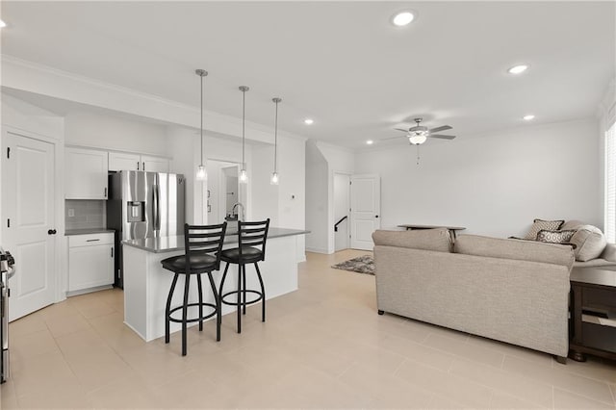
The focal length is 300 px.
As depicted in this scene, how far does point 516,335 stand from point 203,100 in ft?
14.6

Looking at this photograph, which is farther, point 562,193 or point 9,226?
point 562,193

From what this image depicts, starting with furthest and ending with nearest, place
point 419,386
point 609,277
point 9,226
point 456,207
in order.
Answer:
point 456,207
point 9,226
point 609,277
point 419,386

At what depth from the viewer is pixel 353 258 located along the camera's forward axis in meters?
6.82

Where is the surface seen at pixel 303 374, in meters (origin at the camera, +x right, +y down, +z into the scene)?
(-0.03, 1.30, 2.28)

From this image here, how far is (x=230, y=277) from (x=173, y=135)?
3229 mm

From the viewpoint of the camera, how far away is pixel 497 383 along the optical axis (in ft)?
7.13

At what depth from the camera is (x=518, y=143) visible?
19.4 ft

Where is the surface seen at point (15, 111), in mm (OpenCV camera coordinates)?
(-3175, -1020, 3234)

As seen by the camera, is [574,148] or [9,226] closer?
[9,226]

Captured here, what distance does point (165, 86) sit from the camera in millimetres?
3580

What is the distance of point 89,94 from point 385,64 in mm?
3291

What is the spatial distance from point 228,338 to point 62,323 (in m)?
1.88

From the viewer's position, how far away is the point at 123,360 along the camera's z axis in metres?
2.46

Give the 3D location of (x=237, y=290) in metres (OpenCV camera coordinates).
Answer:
(-0.82, 0.98, 3.44)

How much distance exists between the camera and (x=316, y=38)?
257cm

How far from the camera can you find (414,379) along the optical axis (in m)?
2.22

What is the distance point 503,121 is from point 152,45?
18.4ft

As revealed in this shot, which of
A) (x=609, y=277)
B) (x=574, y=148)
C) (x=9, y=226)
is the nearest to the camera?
(x=609, y=277)

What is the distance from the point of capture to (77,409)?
1889 millimetres

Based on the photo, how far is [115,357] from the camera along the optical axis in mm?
2512

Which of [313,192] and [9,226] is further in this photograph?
[313,192]

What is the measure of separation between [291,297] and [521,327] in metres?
2.59
